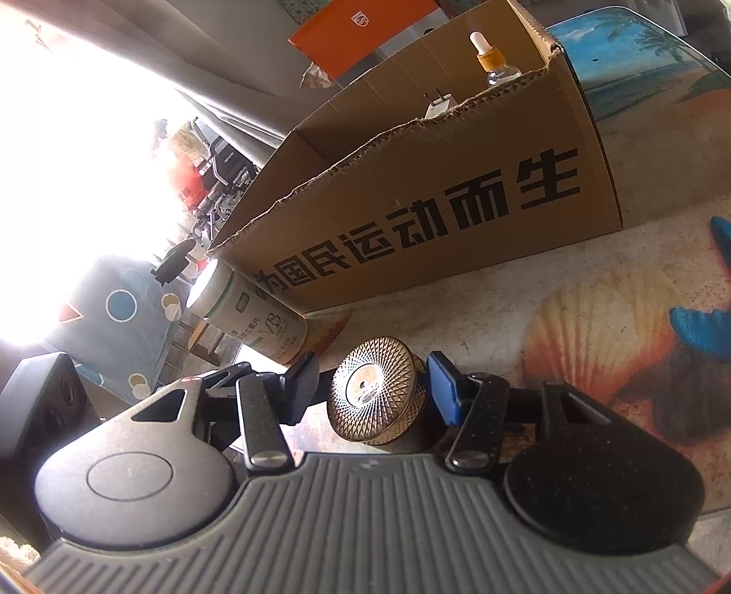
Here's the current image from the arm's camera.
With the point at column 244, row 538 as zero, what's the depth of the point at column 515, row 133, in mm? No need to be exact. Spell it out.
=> one hundred one millimetres
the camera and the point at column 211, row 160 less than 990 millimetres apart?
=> no
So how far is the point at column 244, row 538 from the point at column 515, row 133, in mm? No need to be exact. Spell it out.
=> one hundred sixty-nine millimetres
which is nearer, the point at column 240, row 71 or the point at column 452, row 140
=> the point at column 452, row 140
